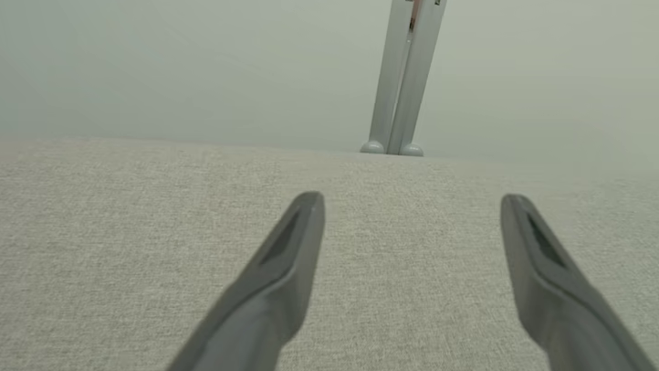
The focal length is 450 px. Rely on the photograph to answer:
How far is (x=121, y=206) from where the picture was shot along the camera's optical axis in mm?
298

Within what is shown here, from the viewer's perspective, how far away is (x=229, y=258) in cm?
26.4

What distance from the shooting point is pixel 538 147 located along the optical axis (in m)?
0.763

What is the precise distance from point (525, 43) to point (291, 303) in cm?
70.0

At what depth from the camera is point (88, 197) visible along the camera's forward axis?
0.999 feet

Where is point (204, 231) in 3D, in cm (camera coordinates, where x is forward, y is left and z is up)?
(28.2, 7.4, -2.7)

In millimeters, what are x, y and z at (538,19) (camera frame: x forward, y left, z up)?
(641, -320, 256)

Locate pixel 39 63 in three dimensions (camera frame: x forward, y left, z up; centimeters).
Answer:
(63.0, 37.4, 15.9)

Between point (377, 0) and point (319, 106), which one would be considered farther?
point (319, 106)

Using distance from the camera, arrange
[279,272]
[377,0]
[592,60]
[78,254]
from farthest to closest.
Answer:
[592,60]
[377,0]
[78,254]
[279,272]

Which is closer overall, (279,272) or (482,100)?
(279,272)

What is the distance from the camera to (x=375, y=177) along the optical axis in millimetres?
370

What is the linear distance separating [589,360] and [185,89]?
26.25 inches

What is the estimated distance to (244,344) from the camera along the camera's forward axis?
7.1 cm

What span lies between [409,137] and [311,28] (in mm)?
233

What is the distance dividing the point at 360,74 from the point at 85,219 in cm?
46.8

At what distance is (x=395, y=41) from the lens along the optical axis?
25.43 inches

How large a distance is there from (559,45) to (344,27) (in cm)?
34.4

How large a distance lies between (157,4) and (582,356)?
2.129 feet

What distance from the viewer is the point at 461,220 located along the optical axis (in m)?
0.320

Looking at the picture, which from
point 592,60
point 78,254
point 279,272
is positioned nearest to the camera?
point 279,272

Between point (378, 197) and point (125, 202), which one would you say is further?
point (378, 197)

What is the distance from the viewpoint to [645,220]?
1.167 ft
